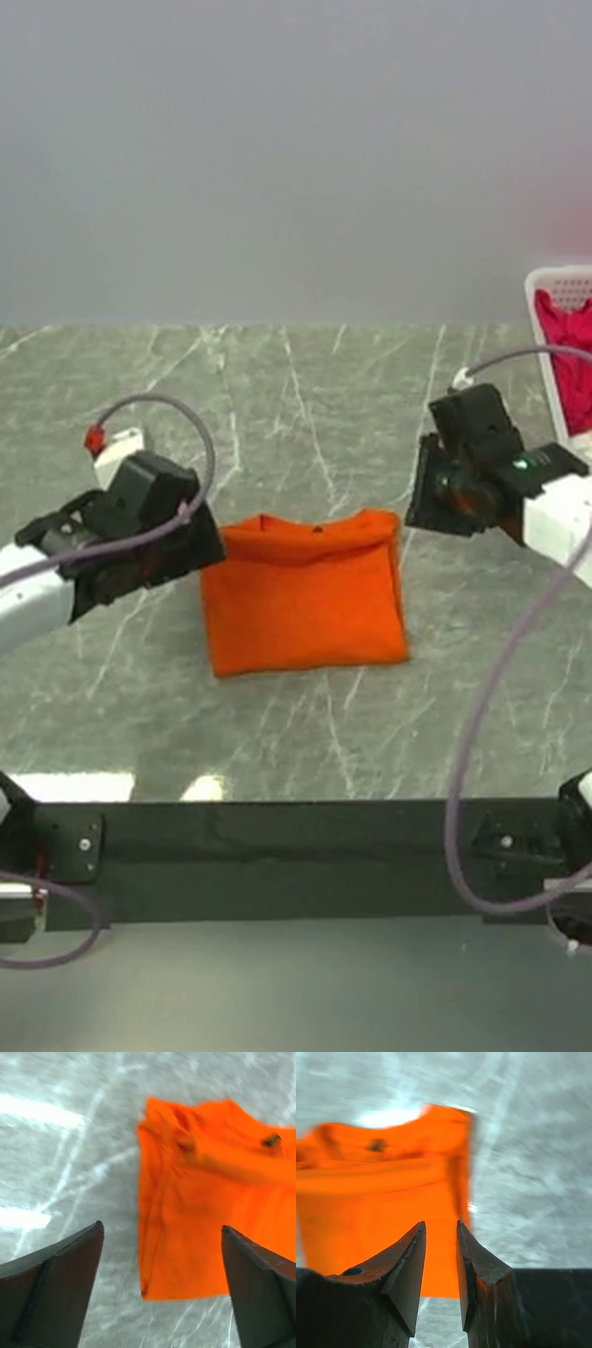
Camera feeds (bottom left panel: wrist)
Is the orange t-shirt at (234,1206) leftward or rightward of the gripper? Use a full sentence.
For alignment with the orange t-shirt at (234,1206), the direction of travel is right.
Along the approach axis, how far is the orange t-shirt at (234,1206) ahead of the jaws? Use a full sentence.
The remaining forward travel before the fingers are even with the orange t-shirt at (234,1206) is 8.4 cm.
